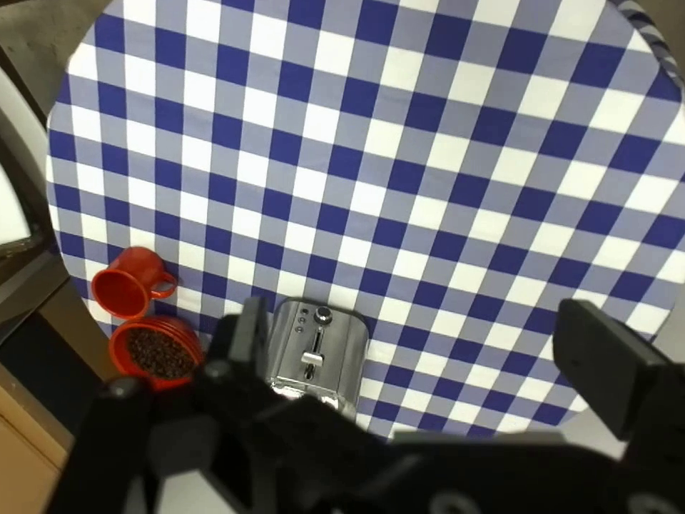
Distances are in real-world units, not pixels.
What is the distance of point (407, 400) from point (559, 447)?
2.673 feet

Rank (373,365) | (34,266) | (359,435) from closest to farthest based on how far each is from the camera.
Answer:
1. (359,435)
2. (373,365)
3. (34,266)

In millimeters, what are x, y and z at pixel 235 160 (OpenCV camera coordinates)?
(-144, -130, 700)

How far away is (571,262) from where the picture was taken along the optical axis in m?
0.710

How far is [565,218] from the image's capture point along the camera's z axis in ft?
2.228

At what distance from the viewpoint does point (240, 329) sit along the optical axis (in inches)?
5.21

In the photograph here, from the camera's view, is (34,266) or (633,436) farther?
(34,266)

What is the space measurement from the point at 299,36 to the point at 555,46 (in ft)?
0.922

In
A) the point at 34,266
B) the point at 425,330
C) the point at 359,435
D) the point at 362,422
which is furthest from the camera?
the point at 34,266

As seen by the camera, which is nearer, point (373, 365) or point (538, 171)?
point (538, 171)

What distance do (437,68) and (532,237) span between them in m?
0.253

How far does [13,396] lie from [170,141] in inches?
29.18

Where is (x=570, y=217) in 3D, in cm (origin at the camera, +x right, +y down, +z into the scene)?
(28.5, -5.0, 67.8)

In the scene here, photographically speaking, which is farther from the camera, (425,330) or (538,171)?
(425,330)

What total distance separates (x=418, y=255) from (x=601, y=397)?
0.598 m

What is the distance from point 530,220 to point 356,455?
2.141ft

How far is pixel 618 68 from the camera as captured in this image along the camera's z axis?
1.915 feet

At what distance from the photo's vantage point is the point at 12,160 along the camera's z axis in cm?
106.7

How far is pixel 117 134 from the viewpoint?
0.705m

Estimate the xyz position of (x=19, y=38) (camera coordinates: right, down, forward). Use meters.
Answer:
(-0.918, -0.621, 1.436)

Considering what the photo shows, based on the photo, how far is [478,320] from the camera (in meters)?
0.780

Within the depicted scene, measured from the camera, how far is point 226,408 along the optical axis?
102mm

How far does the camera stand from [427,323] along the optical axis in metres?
0.795
